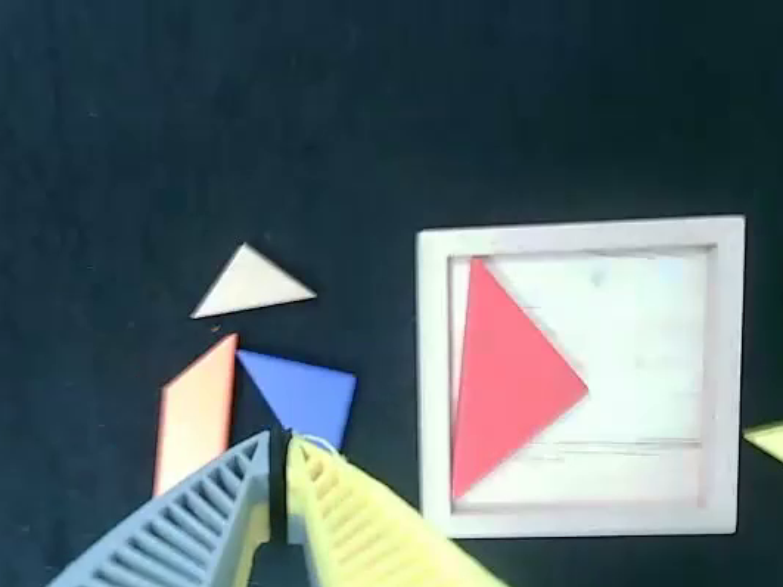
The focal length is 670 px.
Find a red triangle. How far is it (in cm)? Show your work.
Pixel: (516, 382)
Edges: (461, 377), (586, 389)
Apparent span = √((586 - 461)² + (389 - 377)²) = 126 px
Physical span ≈ 4.8 cm
Depth = focal length × physical span / apparent span = 670 × 4.8 / 126 = 25.5 cm
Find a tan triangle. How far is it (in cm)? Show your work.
Pixel: (251, 280)
Edges: (242, 245), (253, 306)
Apparent span = √((253 - 242)² + (306 - 245)²) = 62 px
Physical span ≈ 2.3 cm
Depth = focal length × physical span / apparent span = 670 × 2.3 / 62 = 24.9 cm
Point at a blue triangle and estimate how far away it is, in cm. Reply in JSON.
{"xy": [307, 397], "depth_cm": 25.7}
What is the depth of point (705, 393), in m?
0.256
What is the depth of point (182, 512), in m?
0.103
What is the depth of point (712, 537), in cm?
26.5
